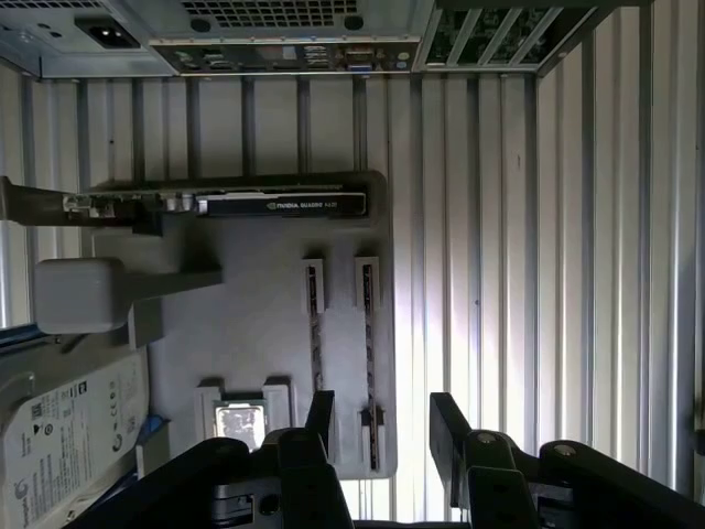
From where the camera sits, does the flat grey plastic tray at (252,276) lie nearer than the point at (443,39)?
No.

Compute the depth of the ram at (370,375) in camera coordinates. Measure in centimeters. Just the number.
30

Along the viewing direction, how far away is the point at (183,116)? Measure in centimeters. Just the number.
30

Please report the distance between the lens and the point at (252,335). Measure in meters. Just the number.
0.30

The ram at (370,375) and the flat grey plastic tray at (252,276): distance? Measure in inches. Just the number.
4

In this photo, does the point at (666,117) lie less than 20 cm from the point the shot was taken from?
No.

